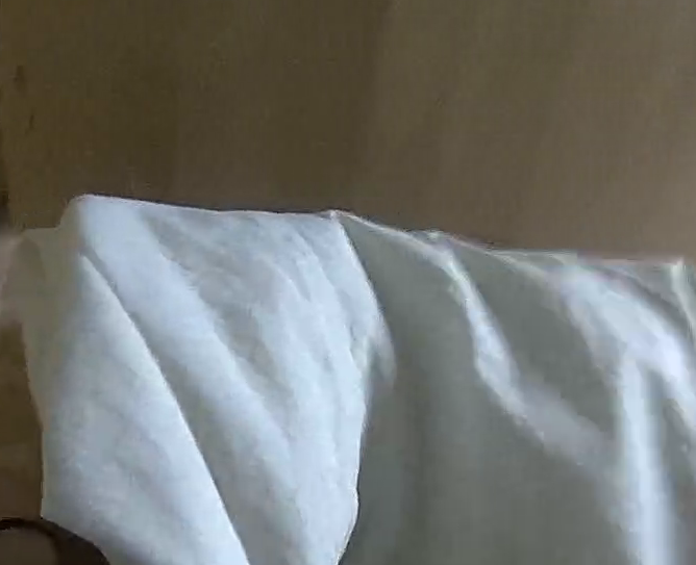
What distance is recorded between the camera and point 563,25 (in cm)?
23.5

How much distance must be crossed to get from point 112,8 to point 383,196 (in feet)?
0.464

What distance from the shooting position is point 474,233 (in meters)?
0.297

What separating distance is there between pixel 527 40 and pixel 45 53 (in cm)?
19.3

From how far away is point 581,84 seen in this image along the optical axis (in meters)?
0.250

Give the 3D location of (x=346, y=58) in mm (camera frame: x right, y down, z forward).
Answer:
(1, -91, 248)

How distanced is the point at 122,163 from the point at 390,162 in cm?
11.7

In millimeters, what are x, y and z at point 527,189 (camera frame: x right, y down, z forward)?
(81, -44, 283)

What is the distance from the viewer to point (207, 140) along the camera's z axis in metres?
0.268

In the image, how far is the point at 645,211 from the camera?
285mm

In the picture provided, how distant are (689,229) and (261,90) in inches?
8.28

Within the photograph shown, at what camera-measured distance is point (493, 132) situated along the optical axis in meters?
0.267

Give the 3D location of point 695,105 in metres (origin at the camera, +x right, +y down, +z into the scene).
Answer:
(0.154, -0.086, 0.249)

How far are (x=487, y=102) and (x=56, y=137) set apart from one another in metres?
0.184

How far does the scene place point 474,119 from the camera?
0.863 ft

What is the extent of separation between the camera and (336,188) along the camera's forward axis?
28.4cm

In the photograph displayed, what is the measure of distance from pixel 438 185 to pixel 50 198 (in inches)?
6.97

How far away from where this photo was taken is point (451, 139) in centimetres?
26.9
